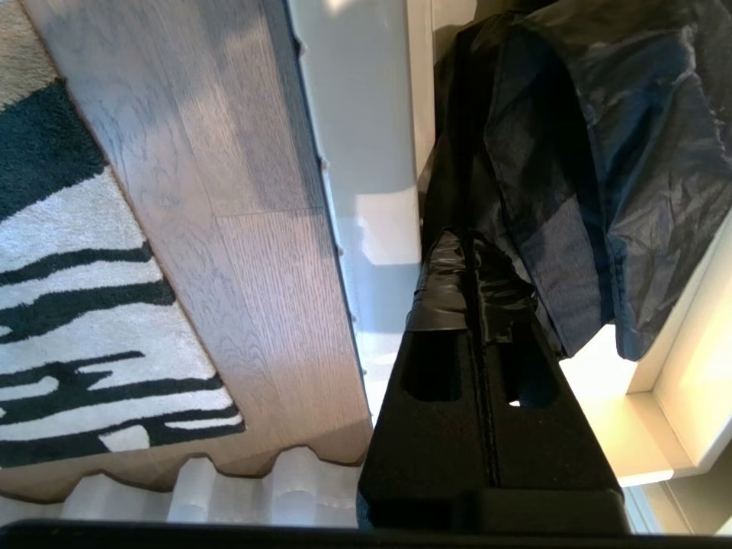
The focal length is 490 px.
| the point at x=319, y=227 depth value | 0.604 metres |
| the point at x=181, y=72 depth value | 0.481 metres |
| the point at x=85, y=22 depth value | 0.449 metres |
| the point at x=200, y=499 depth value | 0.856 metres |
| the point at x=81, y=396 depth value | 0.758 metres |
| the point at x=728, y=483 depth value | 0.306 metres |
